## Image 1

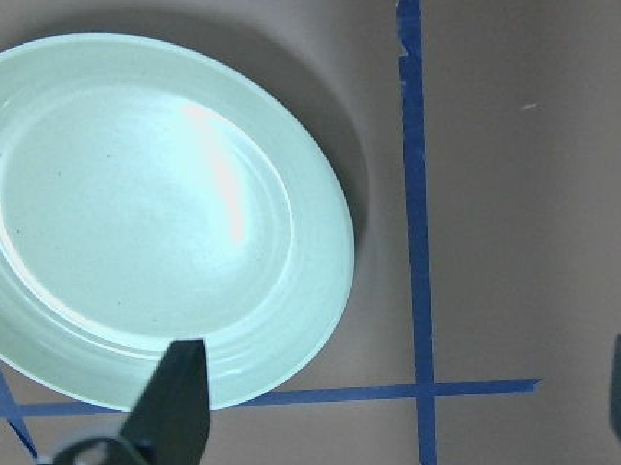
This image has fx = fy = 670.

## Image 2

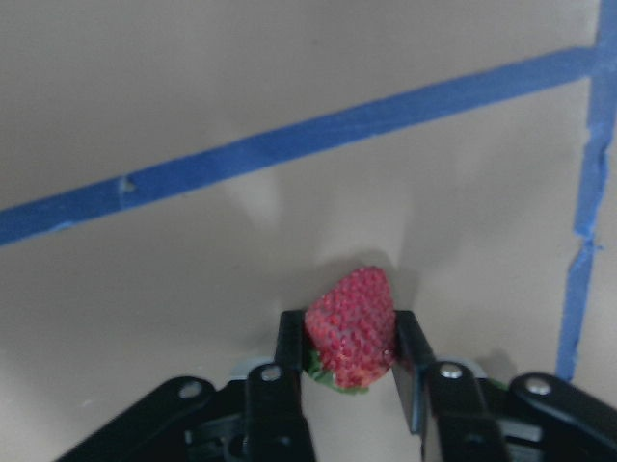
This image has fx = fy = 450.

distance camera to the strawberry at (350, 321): 13cm.
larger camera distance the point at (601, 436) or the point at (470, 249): The point at (470, 249).
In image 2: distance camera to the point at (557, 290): 17cm.
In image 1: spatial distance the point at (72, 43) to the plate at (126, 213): 9cm.
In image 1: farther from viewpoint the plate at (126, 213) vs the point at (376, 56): The plate at (126, 213).
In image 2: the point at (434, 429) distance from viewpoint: 9cm.
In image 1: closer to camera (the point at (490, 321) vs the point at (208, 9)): The point at (208, 9).
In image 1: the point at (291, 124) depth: 27cm.
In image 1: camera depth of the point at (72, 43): 26cm.
